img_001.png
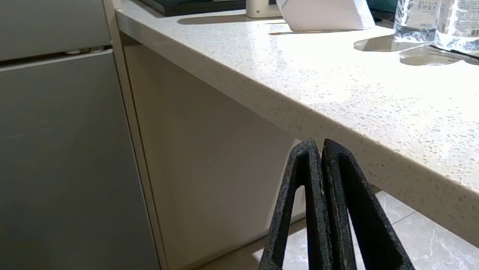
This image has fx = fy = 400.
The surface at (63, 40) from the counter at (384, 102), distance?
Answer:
605 mm.
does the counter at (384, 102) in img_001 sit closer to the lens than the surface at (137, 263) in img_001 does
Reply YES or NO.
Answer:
YES.
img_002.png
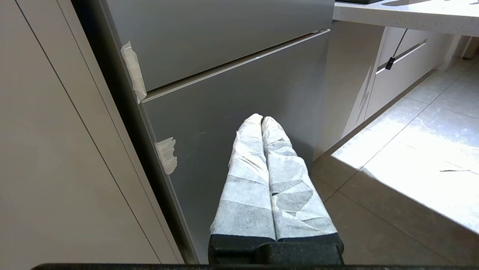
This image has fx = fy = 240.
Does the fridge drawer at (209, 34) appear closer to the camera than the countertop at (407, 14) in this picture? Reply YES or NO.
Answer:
YES.
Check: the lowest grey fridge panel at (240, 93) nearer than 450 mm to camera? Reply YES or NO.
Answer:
NO.
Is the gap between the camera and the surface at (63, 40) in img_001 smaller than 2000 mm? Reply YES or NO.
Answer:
YES.
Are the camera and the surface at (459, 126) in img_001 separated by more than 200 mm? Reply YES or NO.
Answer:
YES.
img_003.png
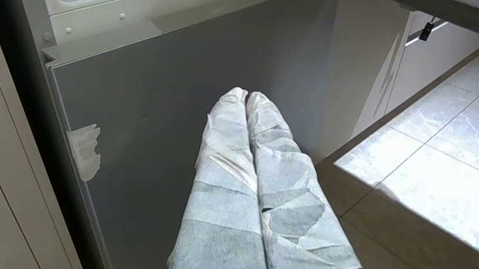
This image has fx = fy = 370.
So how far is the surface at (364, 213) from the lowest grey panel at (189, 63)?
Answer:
965 mm.
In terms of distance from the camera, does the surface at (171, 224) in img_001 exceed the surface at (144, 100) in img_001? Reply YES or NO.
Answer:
YES.
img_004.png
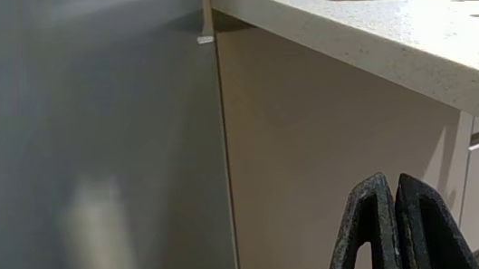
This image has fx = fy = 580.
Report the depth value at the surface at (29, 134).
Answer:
738 mm.
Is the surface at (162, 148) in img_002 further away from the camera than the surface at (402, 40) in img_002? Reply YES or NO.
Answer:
NO.
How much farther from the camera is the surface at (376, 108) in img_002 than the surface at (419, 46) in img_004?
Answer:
1045 mm.
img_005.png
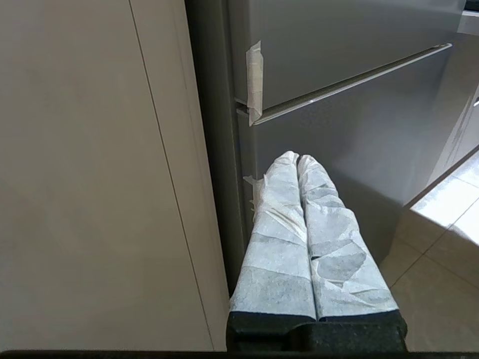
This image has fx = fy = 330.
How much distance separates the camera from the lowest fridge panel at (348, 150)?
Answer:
643 mm.
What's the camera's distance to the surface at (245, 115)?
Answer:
453 mm.
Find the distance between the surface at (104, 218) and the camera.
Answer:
479 mm.
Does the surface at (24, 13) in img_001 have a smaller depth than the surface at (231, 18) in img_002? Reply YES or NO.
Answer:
NO.
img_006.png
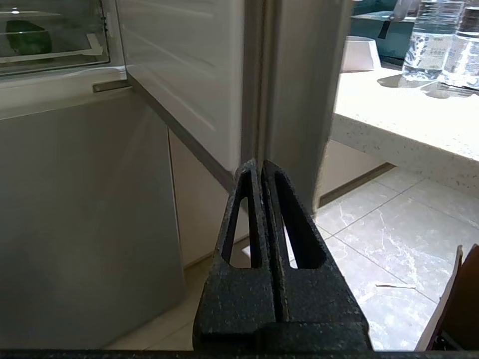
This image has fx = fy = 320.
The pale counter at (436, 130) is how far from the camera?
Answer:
416 mm.
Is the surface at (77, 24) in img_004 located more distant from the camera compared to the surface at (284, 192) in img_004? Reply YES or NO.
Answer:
NO.
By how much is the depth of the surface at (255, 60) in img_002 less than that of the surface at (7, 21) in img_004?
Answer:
91 mm.
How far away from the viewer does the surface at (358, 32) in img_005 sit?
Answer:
502 mm.
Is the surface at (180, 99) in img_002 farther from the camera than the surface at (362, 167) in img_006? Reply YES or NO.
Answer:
NO.
